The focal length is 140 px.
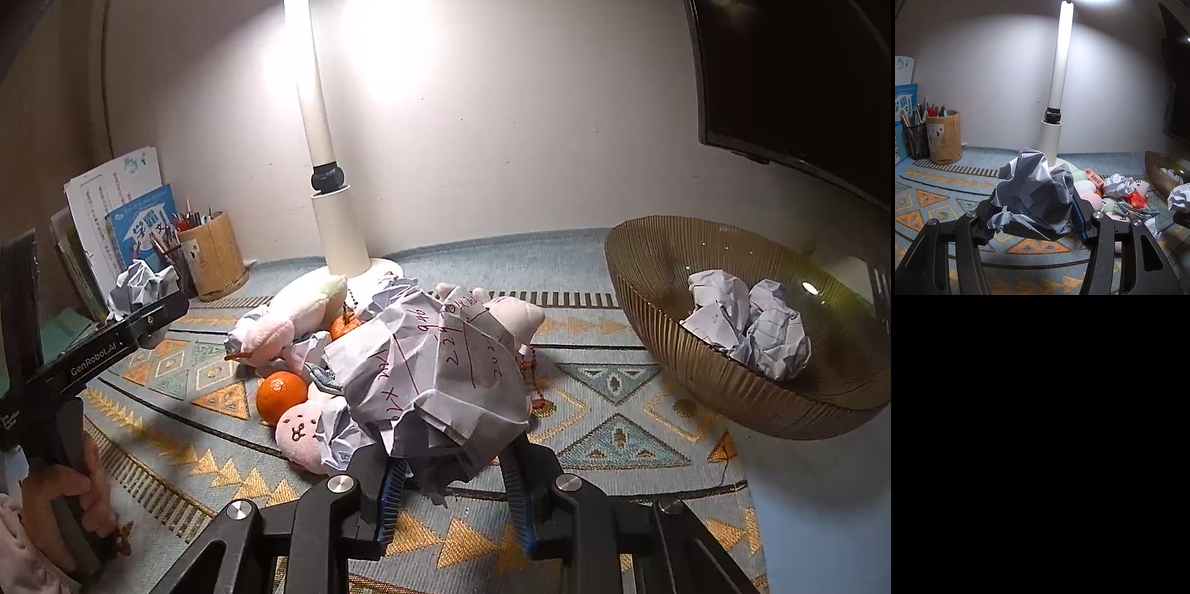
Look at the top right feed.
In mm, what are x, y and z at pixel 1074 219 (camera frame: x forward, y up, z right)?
(86, -50, 23)

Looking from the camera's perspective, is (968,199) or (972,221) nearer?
(972,221)

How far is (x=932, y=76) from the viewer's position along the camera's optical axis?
274 millimetres

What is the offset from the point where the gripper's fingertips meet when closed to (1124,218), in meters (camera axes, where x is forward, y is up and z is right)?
(0.037, -0.068, 0.134)

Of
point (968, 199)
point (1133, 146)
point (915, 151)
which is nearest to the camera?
point (968, 199)

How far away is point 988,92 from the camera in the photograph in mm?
323

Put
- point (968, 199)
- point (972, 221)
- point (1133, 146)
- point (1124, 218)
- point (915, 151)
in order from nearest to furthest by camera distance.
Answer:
1. point (972, 221)
2. point (1124, 218)
3. point (968, 199)
4. point (915, 151)
5. point (1133, 146)

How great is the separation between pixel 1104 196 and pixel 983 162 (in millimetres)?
285

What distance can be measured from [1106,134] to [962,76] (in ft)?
1.48

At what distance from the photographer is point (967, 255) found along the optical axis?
4.2 cm

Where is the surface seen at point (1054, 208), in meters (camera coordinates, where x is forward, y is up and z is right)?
(0.087, -0.041, 0.009)

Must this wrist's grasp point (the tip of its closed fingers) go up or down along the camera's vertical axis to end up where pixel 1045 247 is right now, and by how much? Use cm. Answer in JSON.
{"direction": "down", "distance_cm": 9.3}

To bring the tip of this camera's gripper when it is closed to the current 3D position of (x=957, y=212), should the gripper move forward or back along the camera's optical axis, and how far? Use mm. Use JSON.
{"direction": "forward", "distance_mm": 42}

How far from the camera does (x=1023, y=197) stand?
8.9 centimetres

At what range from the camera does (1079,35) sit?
285 mm

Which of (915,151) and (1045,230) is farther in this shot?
(915,151)

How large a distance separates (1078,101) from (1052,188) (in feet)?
1.06

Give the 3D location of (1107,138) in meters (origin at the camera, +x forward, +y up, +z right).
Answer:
(0.407, 0.030, 0.206)

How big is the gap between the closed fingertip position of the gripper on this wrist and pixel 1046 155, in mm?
187

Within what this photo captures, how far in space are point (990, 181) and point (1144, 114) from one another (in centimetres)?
52.4

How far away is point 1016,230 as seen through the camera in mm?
81

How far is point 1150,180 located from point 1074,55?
41.4cm

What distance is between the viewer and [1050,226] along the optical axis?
0.276ft

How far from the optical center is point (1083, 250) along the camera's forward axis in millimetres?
147

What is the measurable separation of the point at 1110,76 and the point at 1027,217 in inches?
16.52

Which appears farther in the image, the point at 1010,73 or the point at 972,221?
the point at 1010,73

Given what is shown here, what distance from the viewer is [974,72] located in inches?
11.71
